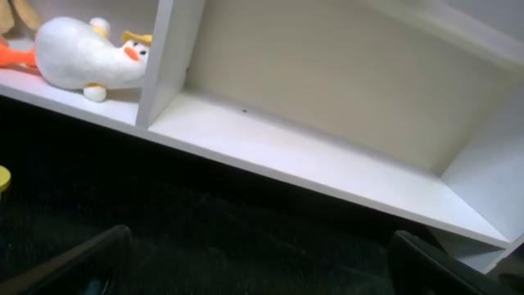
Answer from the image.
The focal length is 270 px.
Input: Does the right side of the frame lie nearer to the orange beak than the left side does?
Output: No.
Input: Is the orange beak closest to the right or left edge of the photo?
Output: Left.
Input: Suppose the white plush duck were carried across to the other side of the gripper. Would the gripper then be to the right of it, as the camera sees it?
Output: No.
